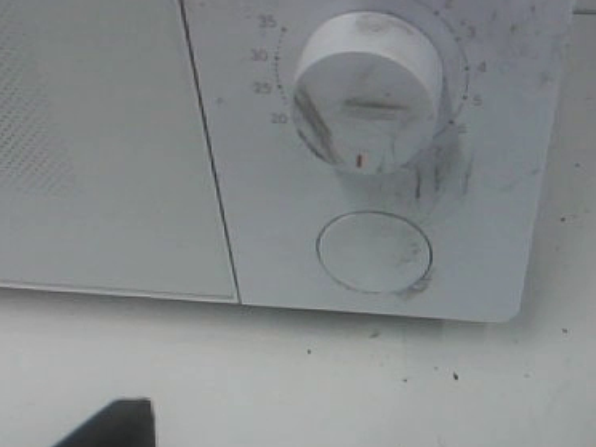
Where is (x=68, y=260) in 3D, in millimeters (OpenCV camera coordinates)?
(-76, 12, 278)

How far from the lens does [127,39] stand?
0.702 ft

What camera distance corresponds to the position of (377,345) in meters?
0.278

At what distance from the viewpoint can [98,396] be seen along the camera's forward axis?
0.271 metres

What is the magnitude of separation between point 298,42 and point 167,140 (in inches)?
2.09

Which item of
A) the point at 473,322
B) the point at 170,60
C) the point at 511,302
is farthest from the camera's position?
the point at 473,322

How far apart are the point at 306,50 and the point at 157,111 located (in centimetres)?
5.2

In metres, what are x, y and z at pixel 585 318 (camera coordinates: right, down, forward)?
(0.103, 0.034, 0.279)

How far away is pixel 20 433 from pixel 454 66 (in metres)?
0.177

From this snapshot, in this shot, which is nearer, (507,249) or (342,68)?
(342,68)

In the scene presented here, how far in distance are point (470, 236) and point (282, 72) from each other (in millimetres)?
74

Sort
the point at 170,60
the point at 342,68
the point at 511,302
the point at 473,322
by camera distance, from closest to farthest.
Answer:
the point at 342,68, the point at 170,60, the point at 511,302, the point at 473,322

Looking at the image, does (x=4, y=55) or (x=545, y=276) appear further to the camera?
(x=545, y=276)

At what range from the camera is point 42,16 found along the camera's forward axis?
0.707 feet

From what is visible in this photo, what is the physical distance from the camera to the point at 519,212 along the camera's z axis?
225mm

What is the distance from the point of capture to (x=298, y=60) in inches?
8.08

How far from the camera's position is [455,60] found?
0.196 metres

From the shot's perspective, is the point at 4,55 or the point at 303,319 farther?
the point at 303,319

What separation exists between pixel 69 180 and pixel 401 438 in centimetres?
12.9

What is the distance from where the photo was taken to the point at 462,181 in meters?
0.221

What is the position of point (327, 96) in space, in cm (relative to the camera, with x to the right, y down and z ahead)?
(0.7, -3.0, 19.2)

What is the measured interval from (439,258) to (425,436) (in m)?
0.057

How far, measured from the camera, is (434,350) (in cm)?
27.4
